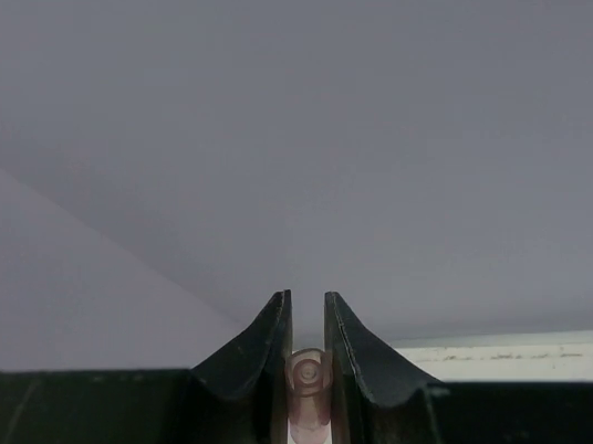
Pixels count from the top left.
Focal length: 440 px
Query: Work out how much farther the surface at (308, 260) lies from the camera than the surface at (555, 105) does. Report lengths in inches. Leave out the unit.
Result: 11.2
Query: Of the two, the surface at (118, 214) and the surface at (528, 245), which is closest to the camera?
Result: surface at (528, 245)
Query: Quick one: depth of the surface at (228, 282), in inches? Leave out the unit.
Result: 28.6
Query: Determine whether the surface at (228, 155) or the surface at (13, 367) is closer to the camera.
Result: surface at (228, 155)
